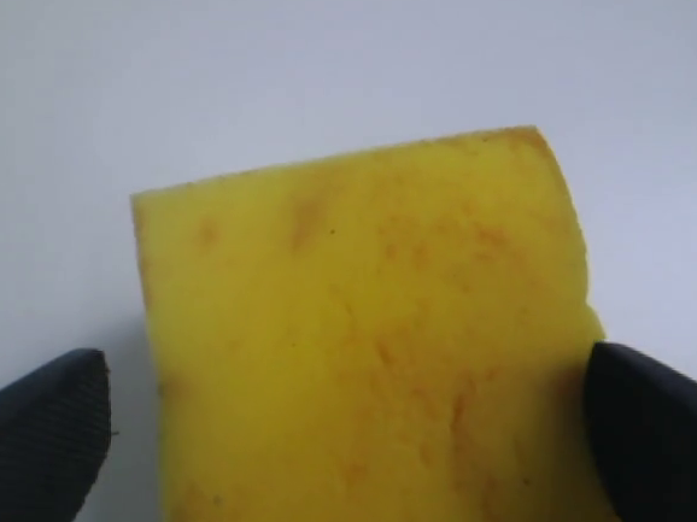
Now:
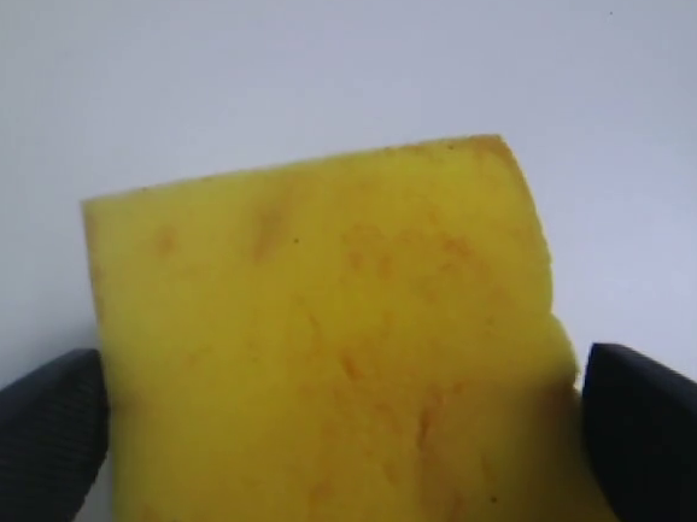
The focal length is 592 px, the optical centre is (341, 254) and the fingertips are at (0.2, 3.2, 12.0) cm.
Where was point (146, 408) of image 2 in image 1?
[190, 391]
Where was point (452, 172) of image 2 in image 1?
[487, 164]
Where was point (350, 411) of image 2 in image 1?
[386, 396]
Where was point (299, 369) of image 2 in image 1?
[336, 355]
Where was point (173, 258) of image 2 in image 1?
[215, 249]
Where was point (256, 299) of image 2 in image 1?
[294, 288]
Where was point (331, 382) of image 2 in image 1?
[366, 368]
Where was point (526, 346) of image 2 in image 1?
[560, 334]
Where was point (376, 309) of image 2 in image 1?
[411, 298]
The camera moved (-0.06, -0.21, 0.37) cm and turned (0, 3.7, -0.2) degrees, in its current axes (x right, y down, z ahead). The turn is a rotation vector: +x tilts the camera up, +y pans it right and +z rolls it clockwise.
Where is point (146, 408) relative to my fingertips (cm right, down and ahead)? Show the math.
In image 1: (190, 391)
Lens distortion: small
With the camera's turn undone = (190, 391) rotated by (0, -3.7, 0.2) degrees = (148, 393)
Disparity in y = 393 − 408 = -15 px
Pixels from centre = 393 − 254 = 139 px
Depth = (focal length × move down − pixels from centre × move ahead) ÷ disparity = (592 × (-0.21) − 139 × 0.37) ÷ (-15) = (-124.32 − 51.43) ÷ (-15) = -175.75 ÷ (-15) = 11.7 cm
Right of the camera = (x − centre x) × depth ÷ focal length = (146 − 341) × 11.7 ÷ 592 = -3.9 cm
Down from the camera = (y − centre y) × depth ÷ focal length = (408 − 254) × 11.7 ÷ 592 = 3.0 cm
From the fingertips = (right, down, depth) − fingertips = (-3.9, 3.0, 11.7) − (0.2, 3.2, 12.0) = (-4.1, -0.2, -0.3) cm
Between the fingers? maybe
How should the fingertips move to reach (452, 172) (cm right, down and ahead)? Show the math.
In image 1: (487, 164)
Lens distortion: small
With the camera's turn undone = (487, 164) rotated by (0, -3.7, 0.2) degrees = (447, 166)
Disparity in y = 166 − 172 = -6 px, too small to triangulate
Depth ≈ 14.1 cm
Right of the camera = (x − centre x) × depth ÷ focal length = (452 − 341) × 14.1 ÷ 592 = 2.6 cm
Down from the camera = (y − centre y) × depth ÷ focal length = (172 − 254) × 14.1 ÷ 592 = -2.0 cm
From the fingertips = (right, down, depth) − fingertips = (2.6, -2.0, 14.1) − (0.2, 3.2, 12.0) = (2.4, -5.2, 2.1) cm
Between the fingers? no
